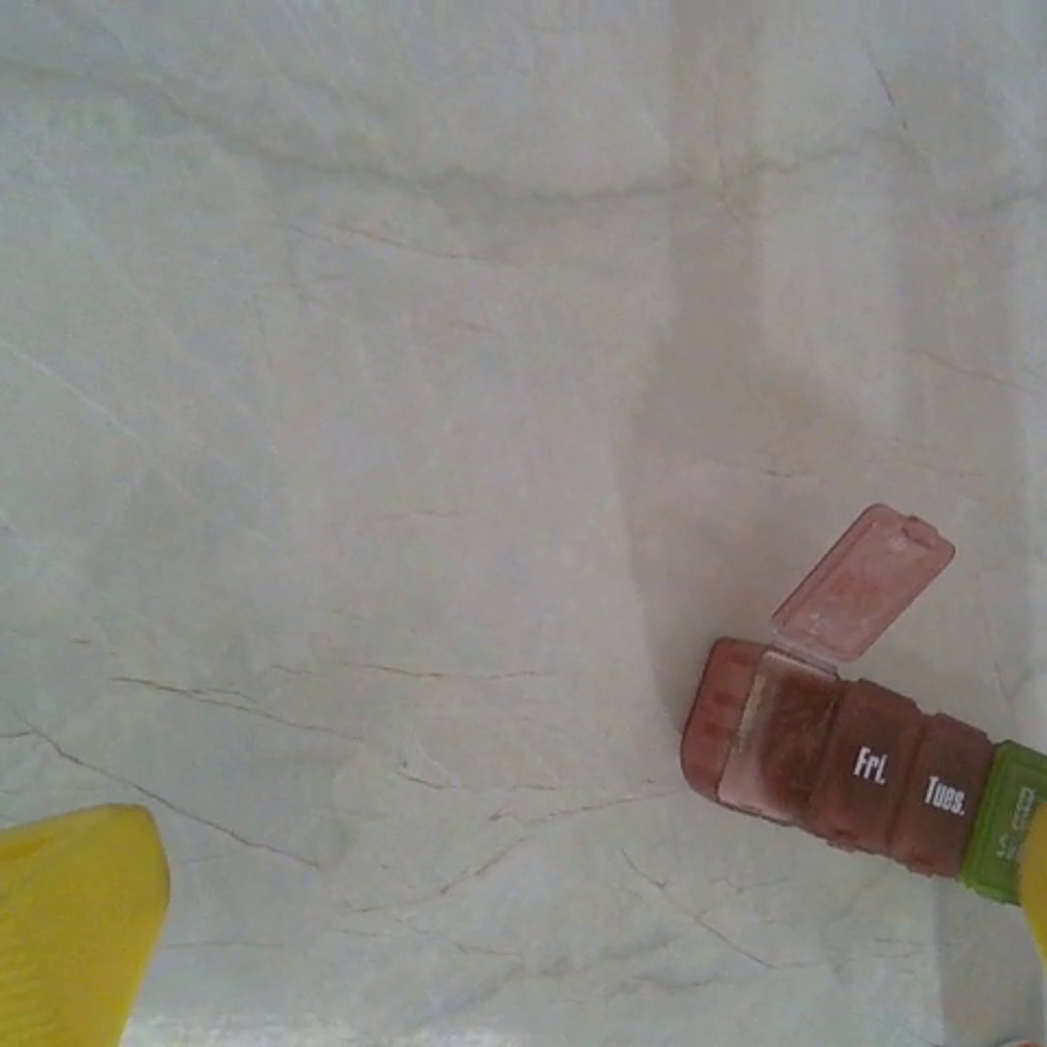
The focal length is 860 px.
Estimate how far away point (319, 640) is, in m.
0.17
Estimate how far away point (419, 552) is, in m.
0.18
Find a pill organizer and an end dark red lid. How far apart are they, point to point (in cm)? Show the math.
Pill organizer: at (860, 768), depth ≈ 20.7 cm
End dark red lid: at (867, 579), depth ≈ 19.2 cm
Gap in the image plane ≈ 4.7 cm
Depth gap = 20.7 − 19.2 = 1.5 cm
Straight-line distance = √(gap in the image plane² + depth gap²) = √(4.7² + 1.5²) = 4.9 cm
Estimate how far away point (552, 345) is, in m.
0.20
